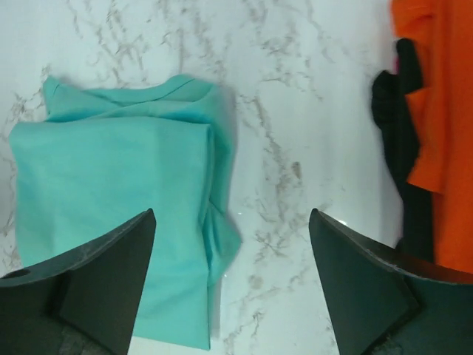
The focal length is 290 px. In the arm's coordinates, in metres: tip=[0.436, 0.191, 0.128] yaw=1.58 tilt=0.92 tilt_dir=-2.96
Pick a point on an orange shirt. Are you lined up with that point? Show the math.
Orange shirt: at (440, 107)
Spot straight below the gripper: (259, 206)
Gap right in the picture ≈ 0.119 m
Gap up in the picture ≈ 0.064 m
Picture right, in the arm's axes = (cos(yaw), sin(yaw)) = (cos(1.58), sin(1.58)) = (-0.009, 1.000)
Picture up, in the arm's axes = (-sin(yaw), cos(yaw)) = (-1.000, -0.009)
Move = gap right × picture right + gap up × picture up = 0.119 × (-0.009, 1.000) + 0.064 × (-1.000, -0.009) = (-0.065, 0.118) m
New position = tip + move = (0.436, 0.191) + (-0.065, 0.118) = (0.371, 0.309) m
Distance to move = √((-0.065)² + 0.118²) = 0.135 m
Lined up (within 0.02 m)? 0.135 ≥ 0.02, so no
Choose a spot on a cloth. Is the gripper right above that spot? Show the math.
Cloth: at (115, 153)
Spot straight below the gripper: (259, 206)
Gap right in the picture ≈ -0.120 m
Gap up in the picture ≈ 0.046 m
Picture right, in the arm's axes = (cos(yaw), sin(yaw)) = (cos(1.58), sin(1.58)) = (-0.009, 1.000)
Picture up, in the arm's axes = (-sin(yaw), cos(yaw)) = (-1.000, -0.009)
Move = gap right × picture right + gap up × picture up = -0.120 × (-0.009, 1.000) + 0.046 × (-1.000, -0.009) = (-0.045, -0.120) m
New position = tip + move = (0.436, 0.191) + (-0.045, -0.120) = (0.391, 0.071) m
Distance to move = √((-0.045)² + (-0.120)²) = 0.128 m
Lined up (within 0.02 m)? 0.128 ≥ 0.02, so no
